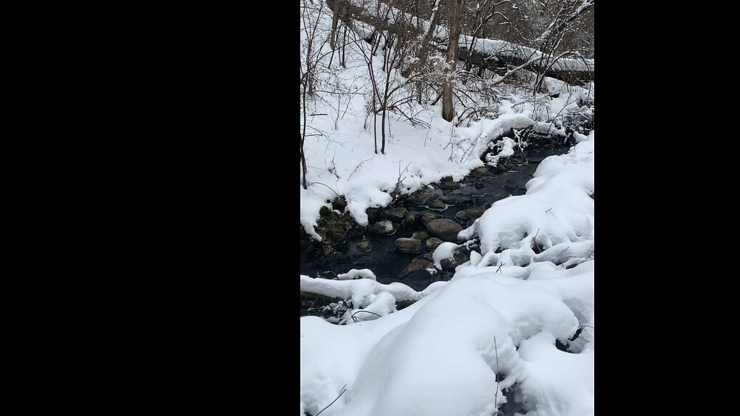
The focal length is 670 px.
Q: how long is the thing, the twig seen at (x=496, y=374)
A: 1.6 ft
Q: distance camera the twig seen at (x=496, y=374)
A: 13.8 ft
